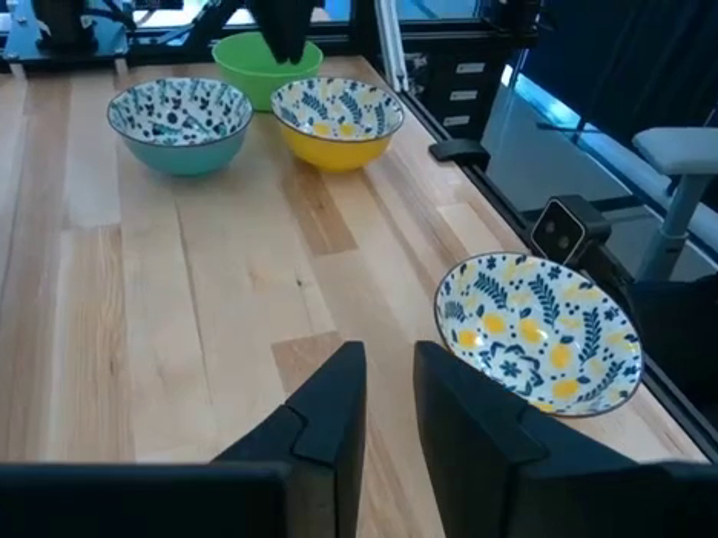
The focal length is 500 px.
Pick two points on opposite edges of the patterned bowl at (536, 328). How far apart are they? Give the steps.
True span ~ 12.1 cm
Edges: (449, 271), (635, 391)
Apparent span = sqrt((635 - 449)**2 + (391 - 271)**2) = 221 px
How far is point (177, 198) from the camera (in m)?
0.425
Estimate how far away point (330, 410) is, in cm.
7.3
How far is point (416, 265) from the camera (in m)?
0.393
